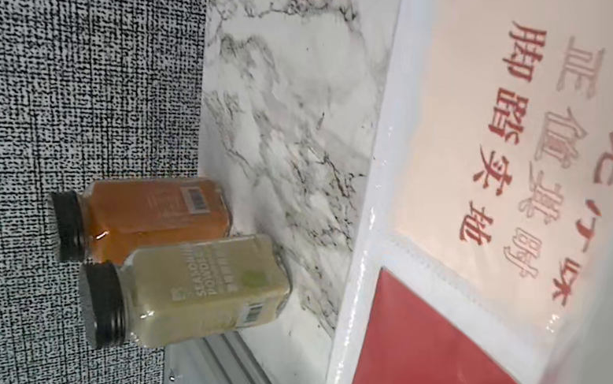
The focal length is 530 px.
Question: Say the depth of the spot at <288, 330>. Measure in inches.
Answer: 13.5 inches.

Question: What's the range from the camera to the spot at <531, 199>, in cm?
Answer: 16.1 centimetres.

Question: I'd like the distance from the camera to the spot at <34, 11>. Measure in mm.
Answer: 445 millimetres.

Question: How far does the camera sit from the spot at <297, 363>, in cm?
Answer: 33.4 centimetres.

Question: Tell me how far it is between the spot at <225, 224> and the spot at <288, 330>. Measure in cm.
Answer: 9.9 centimetres.

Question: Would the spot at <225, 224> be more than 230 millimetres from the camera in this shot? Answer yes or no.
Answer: Yes.

